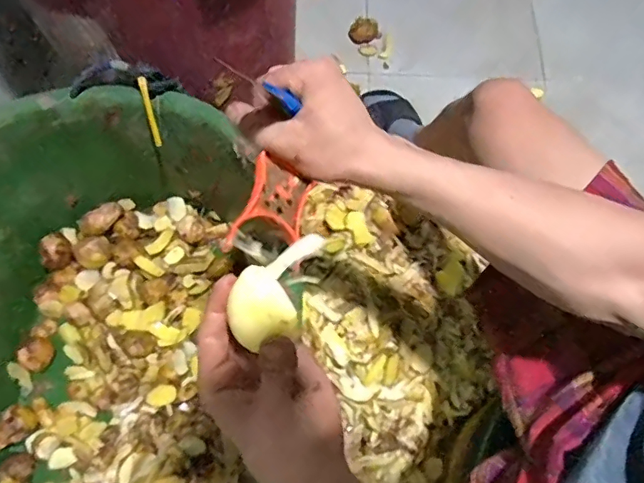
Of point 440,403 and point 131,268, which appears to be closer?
point 440,403

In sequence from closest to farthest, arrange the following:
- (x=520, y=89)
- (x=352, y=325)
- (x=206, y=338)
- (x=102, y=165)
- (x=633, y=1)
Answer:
1. (x=206, y=338)
2. (x=520, y=89)
3. (x=352, y=325)
4. (x=102, y=165)
5. (x=633, y=1)

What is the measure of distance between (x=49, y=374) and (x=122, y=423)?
7.43 inches

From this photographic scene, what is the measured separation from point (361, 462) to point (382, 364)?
175 mm

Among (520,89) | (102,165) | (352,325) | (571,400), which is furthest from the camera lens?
(102,165)

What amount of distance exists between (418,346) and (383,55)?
0.70 metres

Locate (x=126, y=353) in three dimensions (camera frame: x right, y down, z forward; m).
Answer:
(-0.320, 0.185, 0.827)

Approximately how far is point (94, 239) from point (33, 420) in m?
0.30

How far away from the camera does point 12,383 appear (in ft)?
2.70

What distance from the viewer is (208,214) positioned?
92.5cm

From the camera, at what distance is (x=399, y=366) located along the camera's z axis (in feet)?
2.26

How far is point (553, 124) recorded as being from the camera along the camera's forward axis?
504 millimetres

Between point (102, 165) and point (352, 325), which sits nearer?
point (352, 325)

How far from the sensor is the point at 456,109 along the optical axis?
0.68 meters

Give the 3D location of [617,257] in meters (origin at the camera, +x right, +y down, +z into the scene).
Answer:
(0.202, 0.011, 0.326)

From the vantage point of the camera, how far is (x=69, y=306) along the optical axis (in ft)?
2.80

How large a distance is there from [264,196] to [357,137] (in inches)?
3.14

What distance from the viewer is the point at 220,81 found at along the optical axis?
0.76 meters

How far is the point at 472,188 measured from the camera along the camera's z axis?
0.35 metres

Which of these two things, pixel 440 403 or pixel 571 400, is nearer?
pixel 571 400

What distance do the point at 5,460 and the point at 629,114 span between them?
151.5 centimetres

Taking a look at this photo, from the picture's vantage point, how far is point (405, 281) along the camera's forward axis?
2.485ft

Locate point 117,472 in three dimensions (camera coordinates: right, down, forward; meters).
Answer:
(-0.301, 0.341, 0.738)
